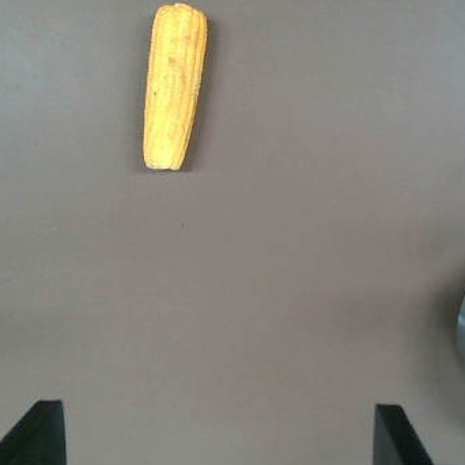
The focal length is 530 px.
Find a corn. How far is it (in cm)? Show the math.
Position in the image: (178, 45)
Endpoints: (164, 168), (183, 4)
Span in pixels = √((183 - 164)² + (168 - 4)²) = 165 px
Physical span ≈ 15.3 cm
Distance = focal length × physical span / span in pixels = 530 × 15.3 / 165 = 49.1 cm
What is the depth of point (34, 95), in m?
0.530
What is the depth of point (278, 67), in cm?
53.3
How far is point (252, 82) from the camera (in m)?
0.535
